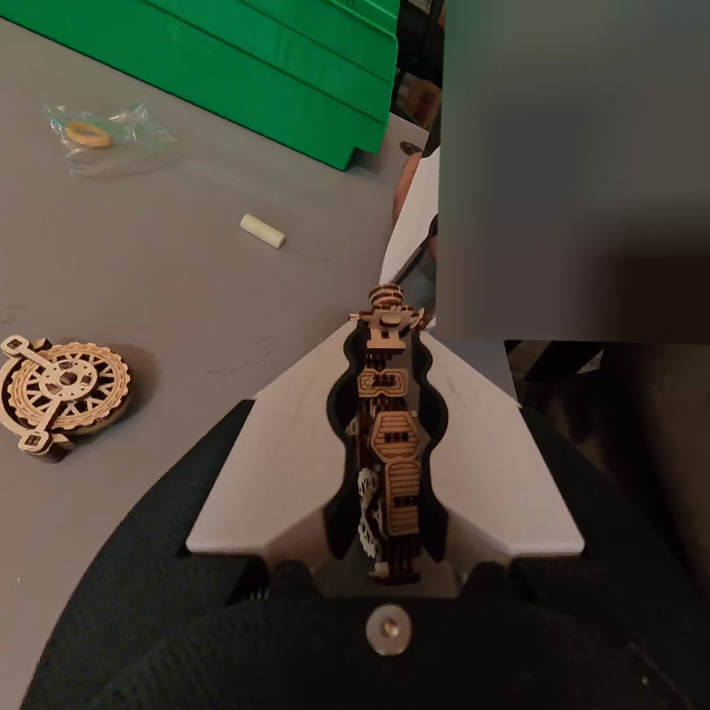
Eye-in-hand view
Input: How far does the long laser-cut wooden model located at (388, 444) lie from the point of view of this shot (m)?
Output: 0.130 m.
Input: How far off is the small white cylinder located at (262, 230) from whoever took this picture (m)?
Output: 0.242 m.
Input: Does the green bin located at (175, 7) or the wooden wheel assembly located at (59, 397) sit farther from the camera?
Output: The green bin.
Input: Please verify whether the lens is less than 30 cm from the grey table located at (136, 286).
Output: Yes.
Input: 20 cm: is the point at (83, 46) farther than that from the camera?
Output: Yes.
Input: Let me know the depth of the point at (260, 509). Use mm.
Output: 71 mm.
